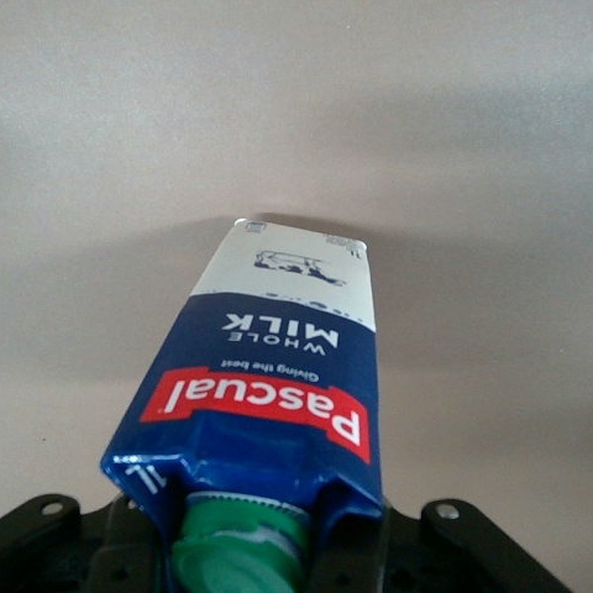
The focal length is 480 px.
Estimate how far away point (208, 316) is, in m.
0.157
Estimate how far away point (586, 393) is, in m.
0.328
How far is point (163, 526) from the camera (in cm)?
11.0
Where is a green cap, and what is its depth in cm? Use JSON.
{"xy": [240, 546], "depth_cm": 10.1}
